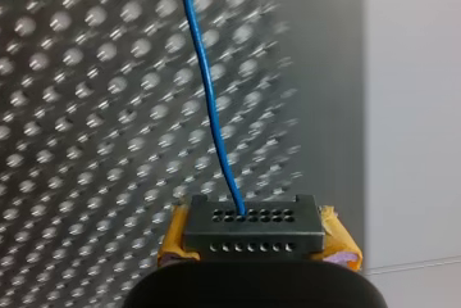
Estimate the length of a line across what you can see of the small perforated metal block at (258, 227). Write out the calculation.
Actual size ≈ 4.0 cm
Endpoints: (185, 227), (322, 227)
Size in the image = 322 − 185 = 137 px
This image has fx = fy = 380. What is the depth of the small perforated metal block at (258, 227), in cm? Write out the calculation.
Depth = focal length × actual size / size in the image = 380 × 4.0 / 137 = 11.1 cm
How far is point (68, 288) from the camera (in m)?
0.306
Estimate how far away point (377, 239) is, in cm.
30.4
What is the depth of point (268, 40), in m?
0.228
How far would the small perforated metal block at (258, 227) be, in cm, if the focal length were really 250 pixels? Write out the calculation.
Depth = focal length × actual size / size in the image = 250 × 4.0 / 137 = 7.3 cm
